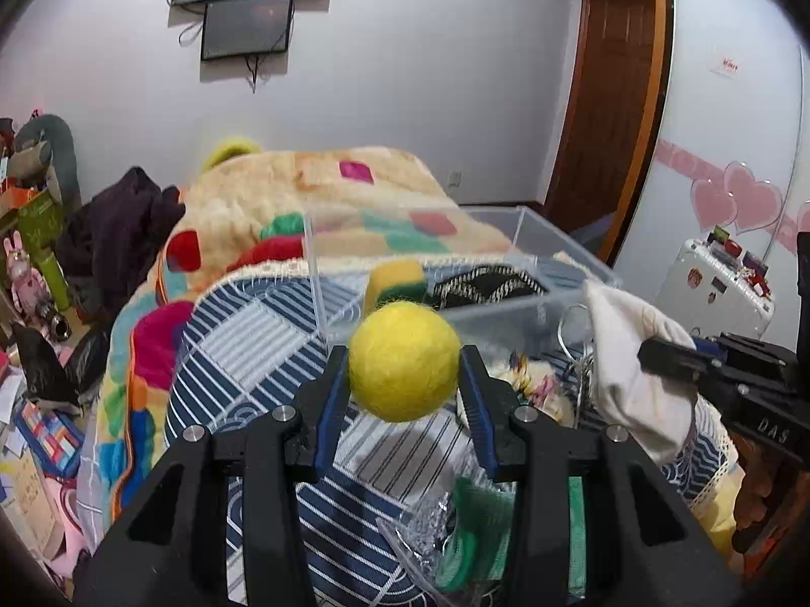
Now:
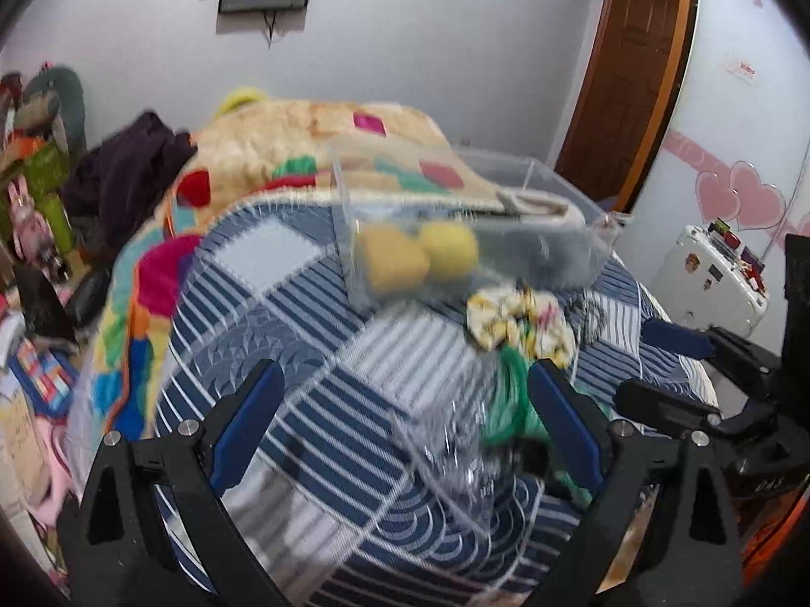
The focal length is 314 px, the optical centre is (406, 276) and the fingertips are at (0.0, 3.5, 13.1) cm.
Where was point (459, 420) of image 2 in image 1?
[447, 520]
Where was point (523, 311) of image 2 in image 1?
[518, 388]
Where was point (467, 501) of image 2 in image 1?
[458, 596]
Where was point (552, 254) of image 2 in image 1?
[548, 318]
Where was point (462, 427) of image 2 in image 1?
[451, 527]
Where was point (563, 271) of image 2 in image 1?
[561, 330]
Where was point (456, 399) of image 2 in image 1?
[445, 499]
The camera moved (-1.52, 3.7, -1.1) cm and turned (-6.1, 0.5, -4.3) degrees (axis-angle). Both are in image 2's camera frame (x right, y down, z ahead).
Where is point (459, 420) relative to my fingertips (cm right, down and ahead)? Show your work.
Match in image 1: (447, 520)
Lens distortion: too large to triangulate
Depth by eye ≈ 14.2 cm
Right of the camera ≈ 2.6 cm
Down from the camera ≈ 7.1 cm
Offset = (right, down, depth) - fingertips = (2.6, 7.1, 14.2) - (0.0, 3.5, 13.1) = (2.6, 3.6, 1.1) cm
Between the fingers? no
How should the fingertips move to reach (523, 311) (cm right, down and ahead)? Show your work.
Match in image 1: (518, 388)
Lens distortion: too large to triangulate
Depth by eye ≈ 22.8 cm
Right of the camera ≈ 9.0 cm
Down from the camera ≈ 2.7 cm
Offset = (right, down, depth) - fingertips = (9.0, 2.7, 22.8) - (0.0, 3.5, 13.1) = (9.0, -0.8, 9.7) cm
Between the fingers? no
